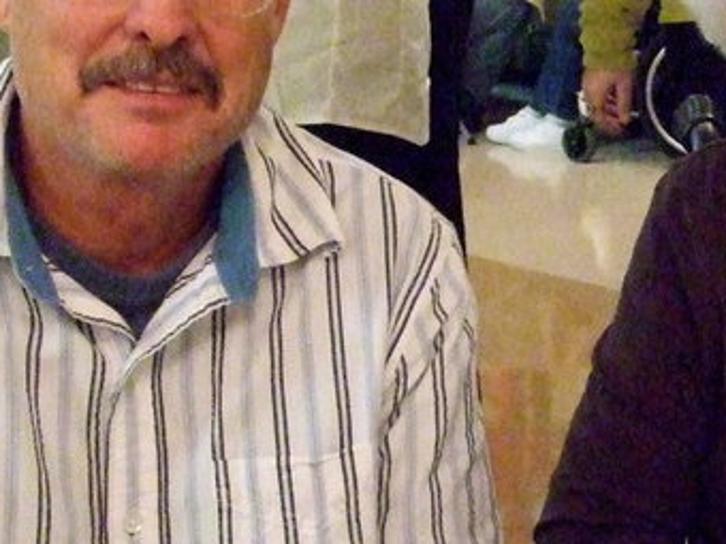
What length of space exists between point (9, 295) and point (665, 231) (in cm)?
60

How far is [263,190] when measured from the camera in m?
1.39

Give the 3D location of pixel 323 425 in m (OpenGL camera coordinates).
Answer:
(-0.03, -0.11, -1.35)

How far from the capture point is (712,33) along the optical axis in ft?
5.69

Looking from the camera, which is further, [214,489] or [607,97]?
[607,97]

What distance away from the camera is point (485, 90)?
6.56m

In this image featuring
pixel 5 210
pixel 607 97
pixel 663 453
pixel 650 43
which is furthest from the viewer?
pixel 650 43

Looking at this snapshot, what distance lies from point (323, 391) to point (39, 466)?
0.68 ft

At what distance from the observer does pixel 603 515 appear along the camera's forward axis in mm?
1567

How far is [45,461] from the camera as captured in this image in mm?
1315

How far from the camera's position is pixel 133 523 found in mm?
1319

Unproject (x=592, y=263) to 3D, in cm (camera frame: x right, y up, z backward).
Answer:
(58, 2, -465)

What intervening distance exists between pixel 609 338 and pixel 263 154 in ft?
1.25

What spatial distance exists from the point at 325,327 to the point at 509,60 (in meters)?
5.42

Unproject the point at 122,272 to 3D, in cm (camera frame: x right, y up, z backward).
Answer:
(-18, 0, -141)

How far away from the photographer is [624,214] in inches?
205

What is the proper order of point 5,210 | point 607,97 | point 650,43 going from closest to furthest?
point 5,210 < point 607,97 < point 650,43

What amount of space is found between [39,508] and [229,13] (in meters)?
0.38

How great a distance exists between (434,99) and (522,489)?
0.75 m

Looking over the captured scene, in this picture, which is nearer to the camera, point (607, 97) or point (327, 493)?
point (327, 493)

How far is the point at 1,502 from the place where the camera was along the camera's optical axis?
1309 mm

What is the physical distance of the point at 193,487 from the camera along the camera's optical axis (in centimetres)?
133
